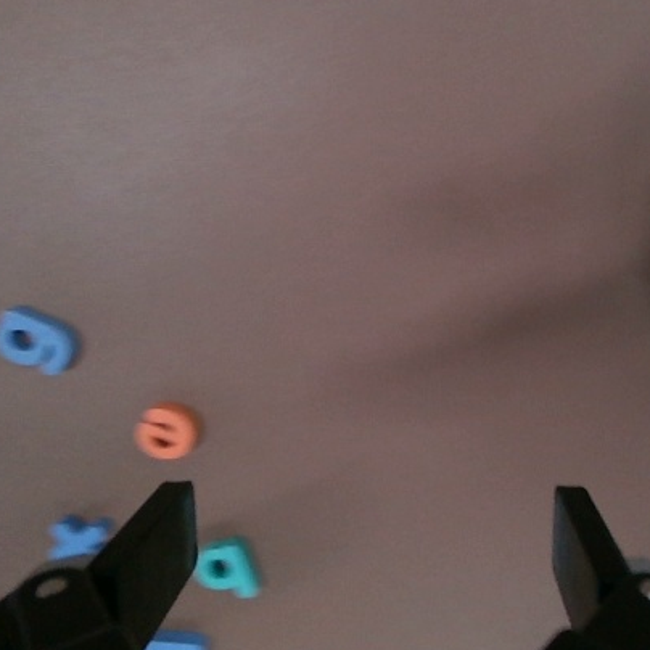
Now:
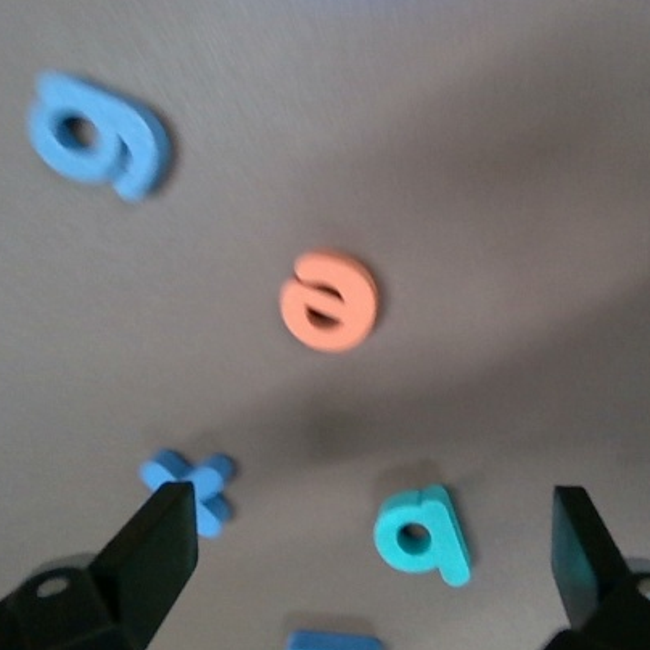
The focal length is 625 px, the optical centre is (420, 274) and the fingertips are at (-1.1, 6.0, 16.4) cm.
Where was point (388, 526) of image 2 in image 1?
[203, 562]
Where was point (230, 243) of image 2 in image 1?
[109, 398]
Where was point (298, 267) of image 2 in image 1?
[144, 415]
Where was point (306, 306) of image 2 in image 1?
[149, 435]
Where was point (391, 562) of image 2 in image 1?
[205, 584]
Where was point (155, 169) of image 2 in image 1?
[68, 357]
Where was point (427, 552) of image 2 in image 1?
[228, 577]
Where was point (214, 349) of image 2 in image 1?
[97, 457]
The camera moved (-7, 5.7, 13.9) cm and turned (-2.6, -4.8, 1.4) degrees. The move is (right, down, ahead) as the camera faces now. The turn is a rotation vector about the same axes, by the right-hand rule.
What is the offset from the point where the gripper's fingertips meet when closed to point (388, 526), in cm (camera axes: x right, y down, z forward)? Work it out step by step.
In image 1: (203, 562)
Lens distortion: small
Without the rotation = (203, 562) rotated by (2.6, 4.8, -1.4) degrees = (270, 526)
Disparity in x = 270 - 388 = -118 px
Pixels from centre = 270 - 420 = -150 px
Depth = (focal length * move right - pixels from centre * move ahead) / disparity = (625 * (-7) - (-150) * 13.9) / (-118) = (-4375 - (-2085)) / (-118) = -2290 / (-118) = 19.4 cm
Right of the camera = (x - centre x) * depth / focal length = (388 - 420) * 19.4 / 625 = -1.0 cm
Down from the camera = (y - centre y) * depth / focal length = (526 - 274) * 19.4 / 625 = 7.8 cm
From the fingertips = (right, down, depth) - fingertips = (-1.0, 7.8, 19.4) - (-1.1, 6.0, 16.4) = (0.1, 1.8, 3.0) cm
Between the fingers? no
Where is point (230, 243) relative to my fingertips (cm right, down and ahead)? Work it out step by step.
In image 1: (109, 398)
Lens distortion: small
Without the rotation = (109, 398) rotated by (2.6, 4.8, -1.4) degrees = (177, 371)
Disparity in y = 371 - 243 = 128 px
Pixels from centre = 371 - 274 = 97 px
Depth = (focal length * move down - pixels from centre * move ahead) / disparity = (625 * 5.7 - 97 * 13.9) / 128 = (3562.5 - 1348.3) / 128 = 2214.2 / 128 = 17.3 cm
Right of the camera = (x - centre x) * depth / focal length = (230 - 420) * 17.3 / 625 = -5.3 cm
Down from the camera = (y - centre y) * depth / focal length = (243 - 274) * 17.3 / 625 = -0.9 cm
From the fingertips = (right, down, depth) - fingertips = (-5.3, -0.9, 17.3) - (-1.1, 6.0, 16.4) = (-4.2, -6.9, 0.9) cm
Between the fingers? no
